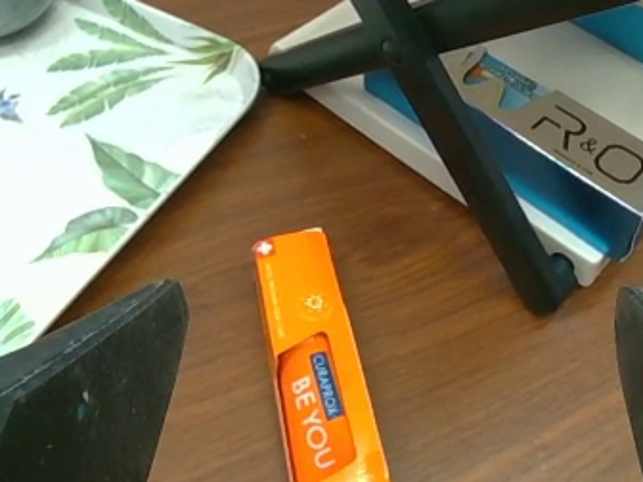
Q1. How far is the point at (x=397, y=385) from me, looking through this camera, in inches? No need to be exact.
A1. Estimated at 15 in.

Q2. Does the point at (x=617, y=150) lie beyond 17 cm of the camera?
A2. Yep.

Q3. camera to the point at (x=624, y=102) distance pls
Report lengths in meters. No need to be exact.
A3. About 0.44 m.

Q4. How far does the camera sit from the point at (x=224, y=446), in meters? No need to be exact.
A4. It's about 0.36 m away.

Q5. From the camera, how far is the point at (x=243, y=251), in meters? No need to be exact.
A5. The point at (x=243, y=251) sits about 0.42 m away.

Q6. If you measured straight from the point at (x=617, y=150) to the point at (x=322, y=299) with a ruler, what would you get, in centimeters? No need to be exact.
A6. Around 17 cm, point to point.

